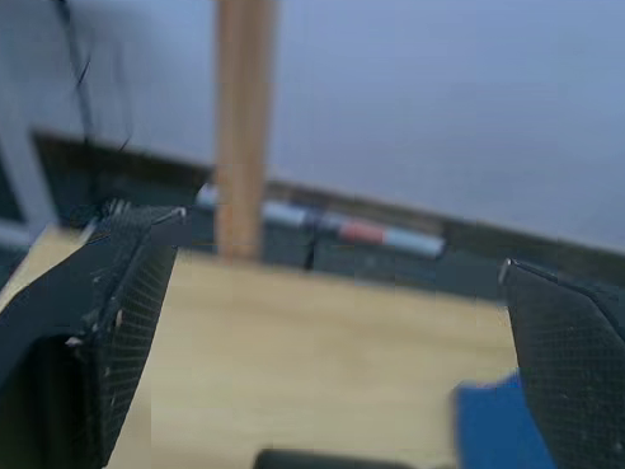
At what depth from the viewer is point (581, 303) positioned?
79mm

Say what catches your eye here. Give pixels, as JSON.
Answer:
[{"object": "blue sock", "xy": [504, 430]}]

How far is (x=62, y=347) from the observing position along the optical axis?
0.062 meters

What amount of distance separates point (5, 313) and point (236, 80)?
183 millimetres

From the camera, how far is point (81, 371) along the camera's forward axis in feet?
0.208

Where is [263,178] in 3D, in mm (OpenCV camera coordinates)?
(-26, -30, 271)

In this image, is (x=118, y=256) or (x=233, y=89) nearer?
(x=118, y=256)

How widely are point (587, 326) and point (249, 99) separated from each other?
0.194 m

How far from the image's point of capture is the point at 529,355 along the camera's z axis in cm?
9.5

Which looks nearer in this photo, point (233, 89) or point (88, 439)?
point (88, 439)

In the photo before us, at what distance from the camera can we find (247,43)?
222mm

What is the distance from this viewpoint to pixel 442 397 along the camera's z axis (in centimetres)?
23.5

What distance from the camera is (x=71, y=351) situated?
2.44 inches

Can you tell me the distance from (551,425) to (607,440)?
1.4 centimetres

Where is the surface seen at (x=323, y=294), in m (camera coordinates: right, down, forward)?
(0.006, 0.033, 0.286)

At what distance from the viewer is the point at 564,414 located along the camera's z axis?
8.1 centimetres

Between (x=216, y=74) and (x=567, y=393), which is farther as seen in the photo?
(x=216, y=74)

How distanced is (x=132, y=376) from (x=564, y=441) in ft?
0.223
